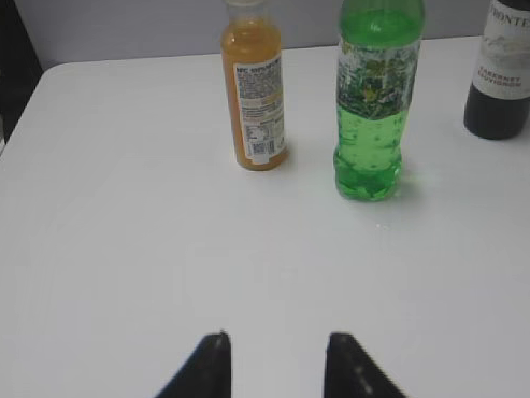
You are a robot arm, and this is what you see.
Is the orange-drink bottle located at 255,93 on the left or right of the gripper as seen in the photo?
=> left
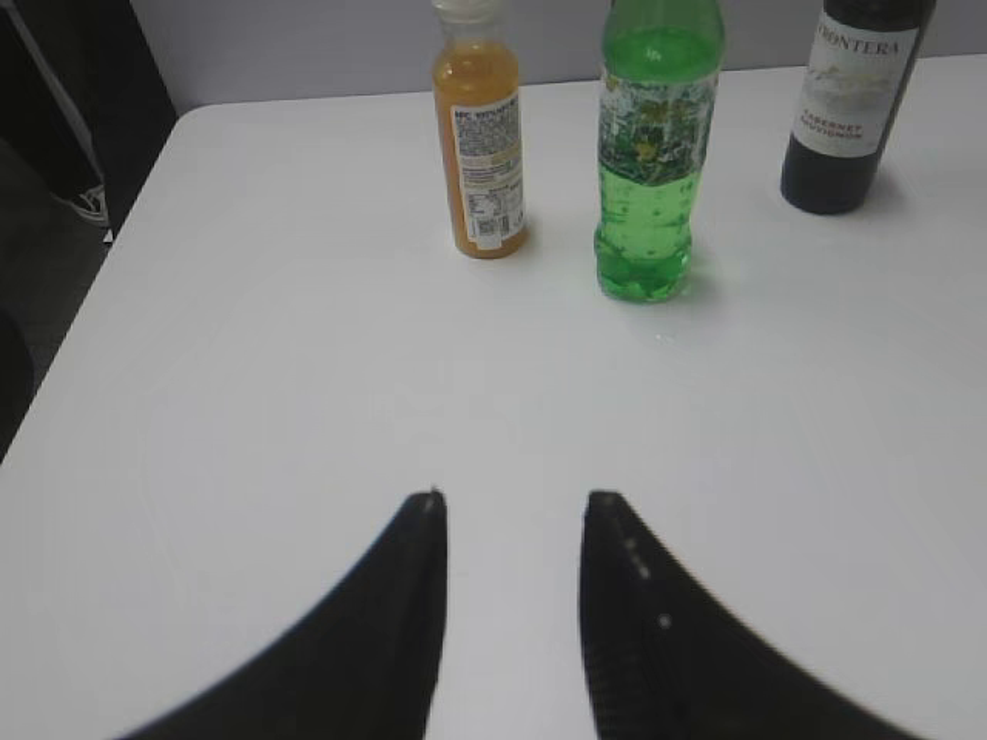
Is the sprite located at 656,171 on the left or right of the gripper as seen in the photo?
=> right
